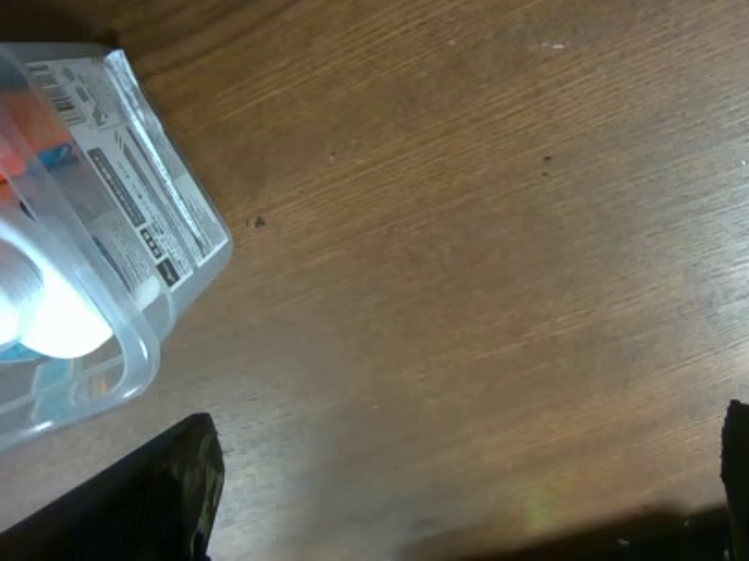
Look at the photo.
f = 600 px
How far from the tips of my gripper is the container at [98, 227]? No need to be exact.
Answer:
157 millimeters in a straight line.
